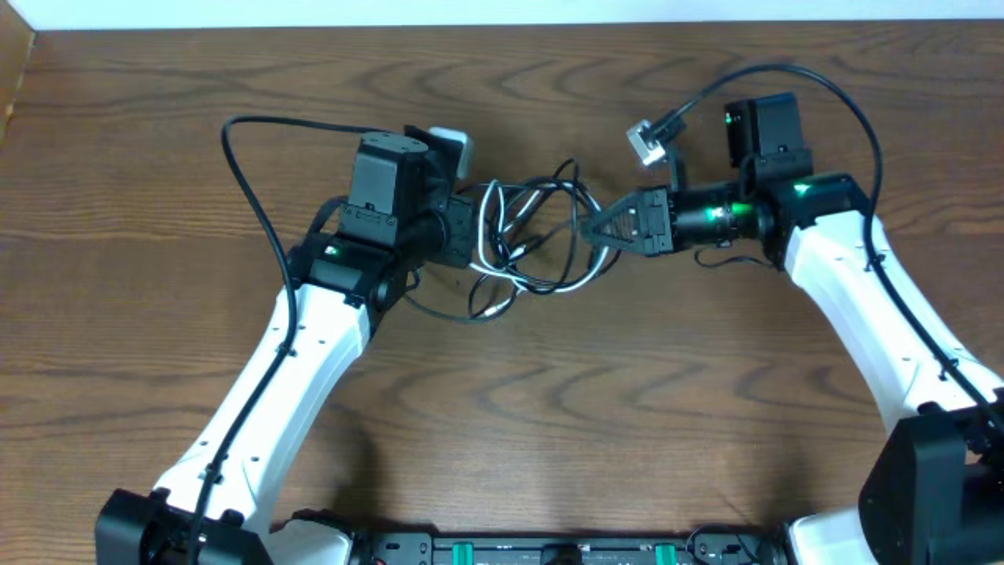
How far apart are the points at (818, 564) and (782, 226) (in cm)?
30.8
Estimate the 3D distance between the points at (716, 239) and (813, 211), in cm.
12.6
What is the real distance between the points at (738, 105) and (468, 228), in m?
0.268
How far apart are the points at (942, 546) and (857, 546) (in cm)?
12.6
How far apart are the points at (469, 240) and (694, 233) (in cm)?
21.2
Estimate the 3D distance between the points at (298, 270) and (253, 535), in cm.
20.0
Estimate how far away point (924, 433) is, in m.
0.415
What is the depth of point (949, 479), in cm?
41.6
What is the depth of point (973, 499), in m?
0.445
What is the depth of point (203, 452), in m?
0.437
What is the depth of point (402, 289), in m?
0.594
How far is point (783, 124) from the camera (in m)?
0.608
